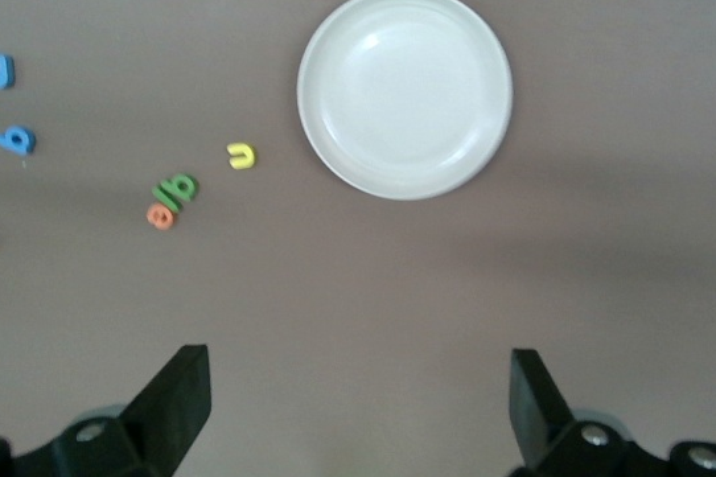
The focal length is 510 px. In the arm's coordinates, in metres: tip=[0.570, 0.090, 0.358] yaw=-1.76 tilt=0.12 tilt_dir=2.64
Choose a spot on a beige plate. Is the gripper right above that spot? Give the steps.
Beige plate: pixel (404, 93)
Where the gripper would land: (396, 152)
Offset right in the image ~ 0.009 m
Offset up in the image ~ 0.058 m
Image right, in the arm's axes = (cos(yaw), sin(yaw)) = (cos(-1.76), sin(-1.76)) = (-0.188, -0.982)
Image up, in the arm's axes = (-sin(yaw), cos(yaw)) = (0.982, -0.188)
Move = offset right * image right + offset up * image up = 0.009 * (-0.188, -0.982) + 0.058 * (0.982, -0.188) = (0.055, -0.020) m
New position = tip + move = (0.570, 0.090) + (0.055, -0.020) = (0.625, 0.070) m
Length of the move = sqrt(0.055**2 + (-0.020)**2) = 0.059 m
Lined up (within 0.02 m)? 0.059 >= 0.02, so no
